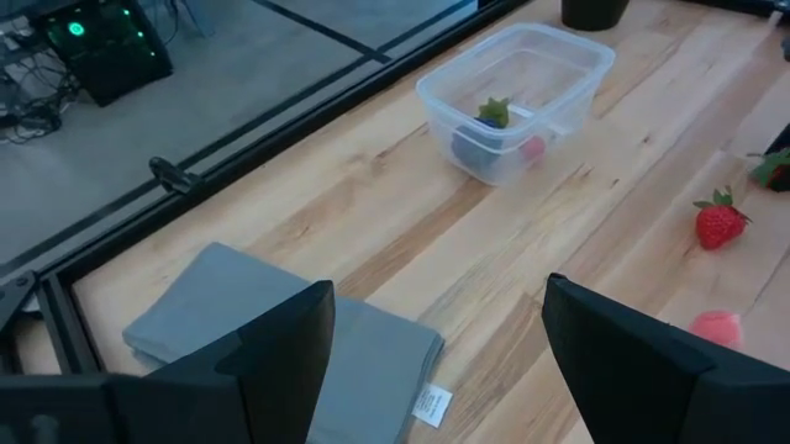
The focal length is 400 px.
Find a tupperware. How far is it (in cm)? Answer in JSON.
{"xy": [519, 85], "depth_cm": 47.3}
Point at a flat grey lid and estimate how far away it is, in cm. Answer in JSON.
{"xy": [370, 360], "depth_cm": 29.2}
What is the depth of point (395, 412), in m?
0.265
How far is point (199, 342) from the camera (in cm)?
30.8
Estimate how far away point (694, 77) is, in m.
0.475
